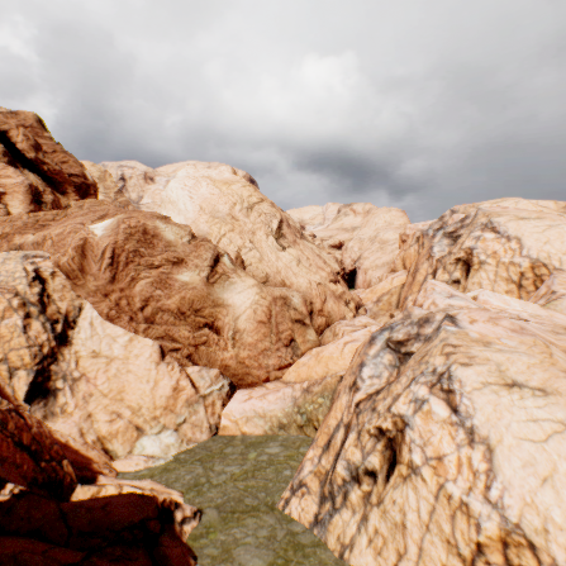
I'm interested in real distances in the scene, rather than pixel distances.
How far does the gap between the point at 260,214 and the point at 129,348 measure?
16.5 meters

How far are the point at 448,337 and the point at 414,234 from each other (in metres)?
50.2

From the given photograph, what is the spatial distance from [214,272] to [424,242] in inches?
1417

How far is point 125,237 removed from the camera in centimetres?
2731

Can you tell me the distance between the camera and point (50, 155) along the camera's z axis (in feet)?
142

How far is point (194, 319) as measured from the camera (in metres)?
27.5

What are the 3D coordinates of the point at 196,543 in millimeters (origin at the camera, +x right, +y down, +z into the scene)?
(-2752, 8374, 14374)

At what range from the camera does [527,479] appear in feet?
32.0

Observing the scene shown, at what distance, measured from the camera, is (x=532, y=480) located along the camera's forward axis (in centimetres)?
972

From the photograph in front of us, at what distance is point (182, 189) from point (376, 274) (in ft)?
120

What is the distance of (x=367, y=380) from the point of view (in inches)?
632

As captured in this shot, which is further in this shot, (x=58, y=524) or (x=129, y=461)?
(x=129, y=461)

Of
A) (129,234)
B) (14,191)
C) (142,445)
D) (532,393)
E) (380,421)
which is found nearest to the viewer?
(532,393)

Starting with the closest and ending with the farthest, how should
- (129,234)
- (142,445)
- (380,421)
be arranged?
(380,421) < (142,445) < (129,234)

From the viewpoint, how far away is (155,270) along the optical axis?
2750cm

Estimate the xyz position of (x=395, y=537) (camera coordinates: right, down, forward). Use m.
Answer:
(3.10, 6.82, 11.73)

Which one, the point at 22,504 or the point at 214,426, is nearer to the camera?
the point at 22,504

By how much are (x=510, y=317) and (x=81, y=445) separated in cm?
2293

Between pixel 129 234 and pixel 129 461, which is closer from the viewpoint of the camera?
pixel 129 461

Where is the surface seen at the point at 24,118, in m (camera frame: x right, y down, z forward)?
(-29.86, -19.23, 46.33)

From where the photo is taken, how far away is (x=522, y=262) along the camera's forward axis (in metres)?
30.2

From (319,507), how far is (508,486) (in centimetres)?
707

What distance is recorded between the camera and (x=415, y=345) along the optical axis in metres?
15.7
